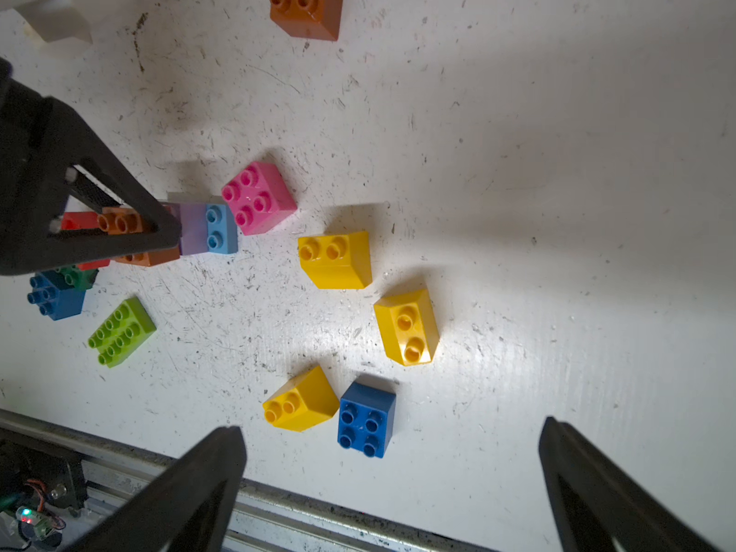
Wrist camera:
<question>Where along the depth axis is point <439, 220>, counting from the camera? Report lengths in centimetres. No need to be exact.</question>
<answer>17 centimetres</answer>
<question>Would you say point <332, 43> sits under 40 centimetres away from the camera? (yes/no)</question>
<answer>yes</answer>
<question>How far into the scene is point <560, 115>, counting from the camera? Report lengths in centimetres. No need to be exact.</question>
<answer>15 centimetres</answer>
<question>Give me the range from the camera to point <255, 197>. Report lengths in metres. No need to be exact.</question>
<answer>0.18 metres</answer>
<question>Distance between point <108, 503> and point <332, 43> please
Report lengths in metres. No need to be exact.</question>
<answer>0.45 metres</answer>
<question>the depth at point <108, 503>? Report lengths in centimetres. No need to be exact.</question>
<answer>33 centimetres</answer>
